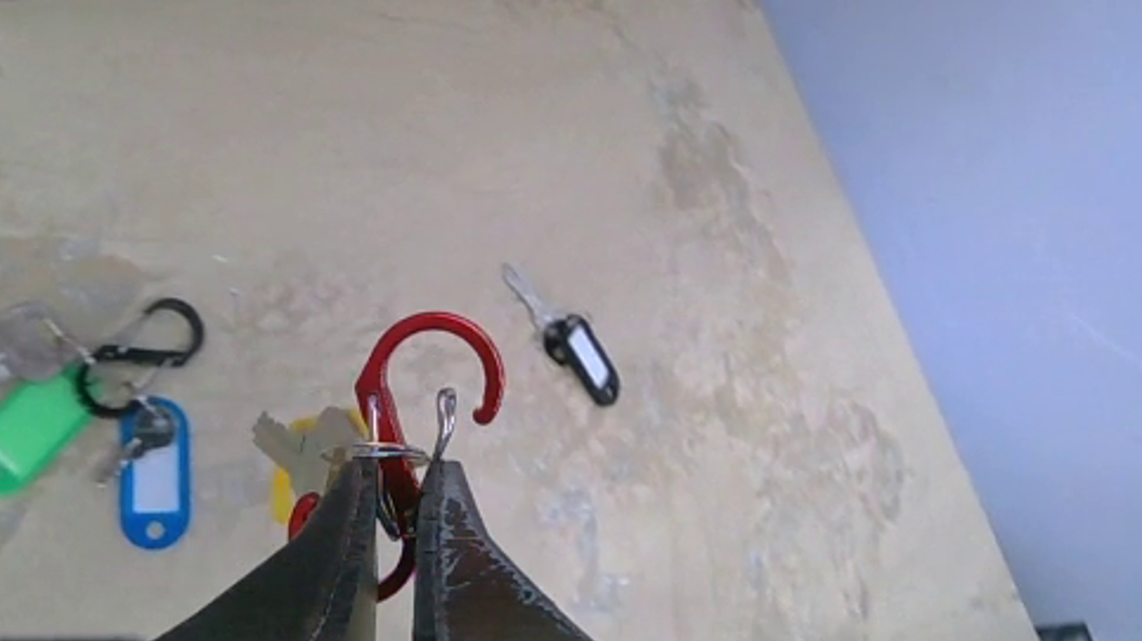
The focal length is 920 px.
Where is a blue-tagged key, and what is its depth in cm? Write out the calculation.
Location: (157, 478)
Edges: (156, 398), (156, 547)
Apparent size = 547 - 398 = 149 px
Actual size ≈ 4.7 cm
Depth = focal length * actual size / apparent size = 920 * 4.7 / 149 = 29.0 cm
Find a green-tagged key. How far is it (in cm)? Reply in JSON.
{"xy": [10, 448], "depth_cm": 27.0}
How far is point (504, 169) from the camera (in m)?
0.433
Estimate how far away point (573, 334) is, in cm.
41.8
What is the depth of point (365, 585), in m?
0.092
